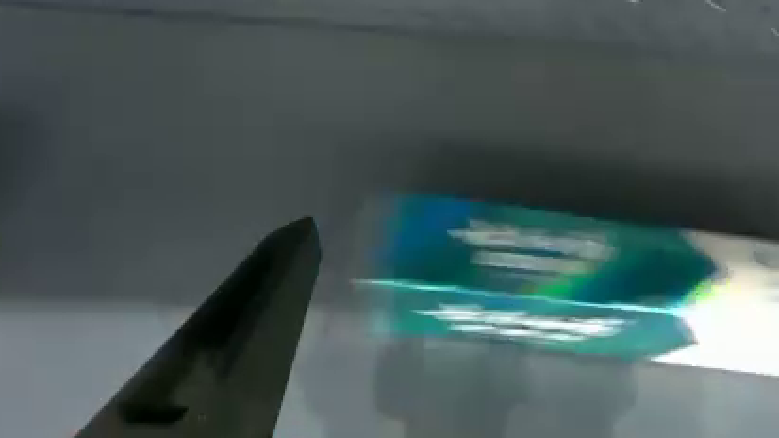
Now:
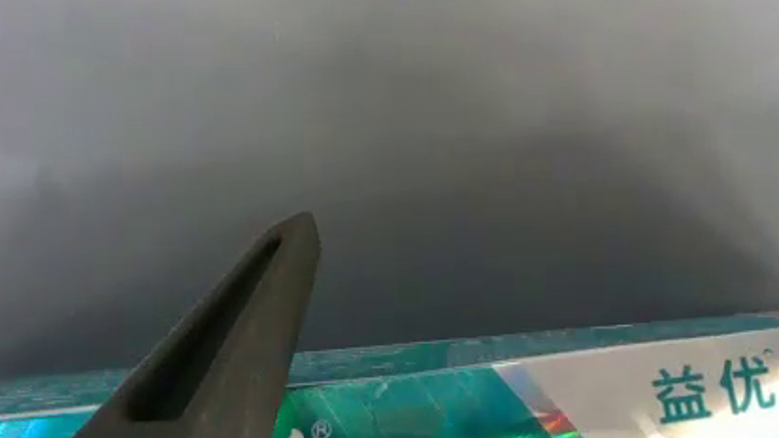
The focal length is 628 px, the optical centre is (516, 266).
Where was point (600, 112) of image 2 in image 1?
[709, 195]
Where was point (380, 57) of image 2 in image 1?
[592, 150]
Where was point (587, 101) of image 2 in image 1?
[702, 188]
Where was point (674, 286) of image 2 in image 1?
hidden
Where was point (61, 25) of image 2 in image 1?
[435, 112]
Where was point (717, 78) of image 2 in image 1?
[776, 187]
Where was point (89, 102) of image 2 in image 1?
[445, 151]
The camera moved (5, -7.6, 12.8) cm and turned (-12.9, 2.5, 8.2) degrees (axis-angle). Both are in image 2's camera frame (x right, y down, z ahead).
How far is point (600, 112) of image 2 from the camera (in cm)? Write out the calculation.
Same point in image 1: (709, 195)
Lens distortion: small
Corrected for the turn = (709, 195) rotated by (12.9, -2.5, -8.2) degrees = (667, 21)
Shift in y = 21 - 112 = -91 px
Pixels from centre = 21 - 266 = -245 px
Depth = (focal length * move down - pixels from centre * move ahead) / shift = (628 * (-7.6) - (-245) * 12.8) / (-91) = (-4772.8 - (-3136)) / (-91) = -1636.8 / (-91) = 18.0 cm
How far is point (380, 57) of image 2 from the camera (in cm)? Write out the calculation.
Same point in image 1: (592, 150)
Lens distortion: small
Corrected for the turn = (592, 150) rotated by (12.9, -2.5, -8.2) degrees = (540, -13)
Shift in x = 540 - 380 = 160 px
Pixels from centre = 540 - 516 = 24 px
Depth = (focal length * move right - pixels from centre * move ahead) / shift = (628 * 5 - 24 * 12.8) / 160 = (3140 - 307.2) / 160 = 2832.8 / 160 = 17.7 cm
